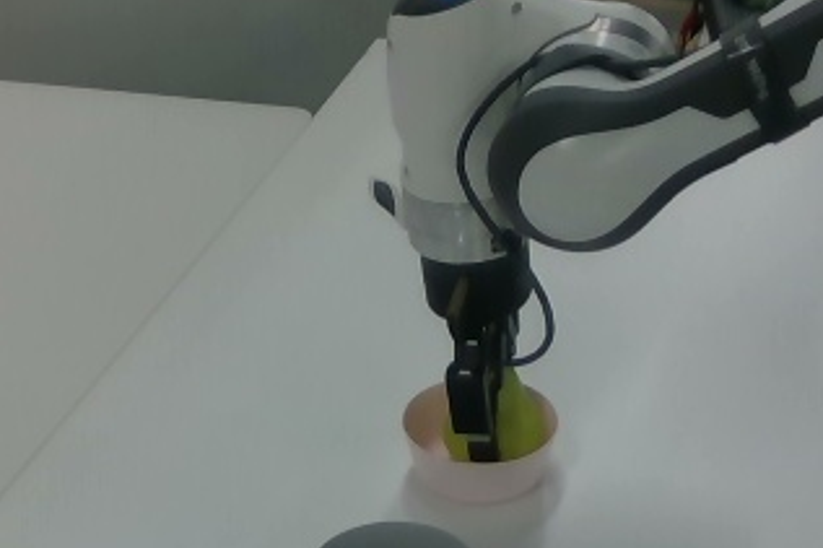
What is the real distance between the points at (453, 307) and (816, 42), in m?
0.318
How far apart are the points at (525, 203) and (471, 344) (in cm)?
20.0
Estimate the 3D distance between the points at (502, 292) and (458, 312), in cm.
3.3
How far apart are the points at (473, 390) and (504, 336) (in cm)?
5.4
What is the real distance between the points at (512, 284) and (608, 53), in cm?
19.0
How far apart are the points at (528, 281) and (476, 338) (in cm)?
5.2
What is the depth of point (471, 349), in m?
1.090
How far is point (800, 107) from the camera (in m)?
0.846
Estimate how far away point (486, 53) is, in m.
0.949
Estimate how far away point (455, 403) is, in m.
1.088
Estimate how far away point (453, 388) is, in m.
1.078
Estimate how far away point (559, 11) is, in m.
0.946
